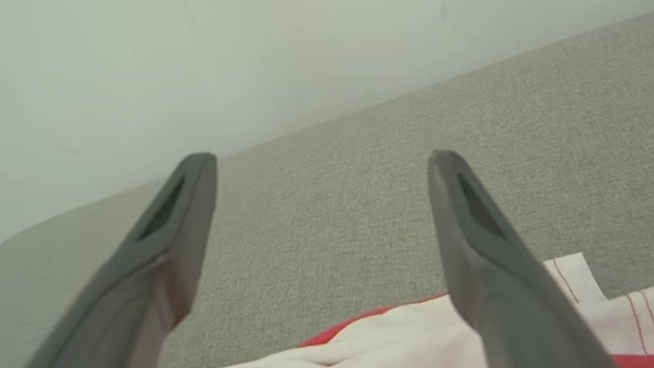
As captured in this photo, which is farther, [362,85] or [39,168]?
[39,168]

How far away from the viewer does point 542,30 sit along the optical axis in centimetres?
53.7

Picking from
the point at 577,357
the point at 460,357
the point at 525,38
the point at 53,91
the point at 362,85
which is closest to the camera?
the point at 577,357

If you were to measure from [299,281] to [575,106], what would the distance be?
197mm

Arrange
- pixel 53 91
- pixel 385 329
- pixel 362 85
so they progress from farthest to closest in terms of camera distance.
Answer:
pixel 53 91 → pixel 362 85 → pixel 385 329

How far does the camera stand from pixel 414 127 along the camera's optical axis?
1.277 feet

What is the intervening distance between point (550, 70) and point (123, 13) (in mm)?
475

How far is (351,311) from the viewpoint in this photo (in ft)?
0.93

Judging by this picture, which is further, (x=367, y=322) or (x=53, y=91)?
(x=53, y=91)

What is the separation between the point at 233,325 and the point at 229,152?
421 millimetres

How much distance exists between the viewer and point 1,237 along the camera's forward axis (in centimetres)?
91.8

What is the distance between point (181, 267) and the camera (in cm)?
8.6

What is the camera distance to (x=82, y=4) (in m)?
0.60

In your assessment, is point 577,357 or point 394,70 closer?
point 577,357

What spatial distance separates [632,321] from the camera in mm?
200

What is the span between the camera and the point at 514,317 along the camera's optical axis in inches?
2.91

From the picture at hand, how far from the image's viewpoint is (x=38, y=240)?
22.93 inches

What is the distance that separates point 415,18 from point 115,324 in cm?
53.1

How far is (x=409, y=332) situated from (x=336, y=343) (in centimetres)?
3.6

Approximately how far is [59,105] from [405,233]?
0.59 m

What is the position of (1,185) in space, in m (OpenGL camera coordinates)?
(-0.503, -0.001, -0.840)

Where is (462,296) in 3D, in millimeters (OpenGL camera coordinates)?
(21, -18, -86)

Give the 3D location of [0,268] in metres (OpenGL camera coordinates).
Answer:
(-0.339, -0.087, -0.574)
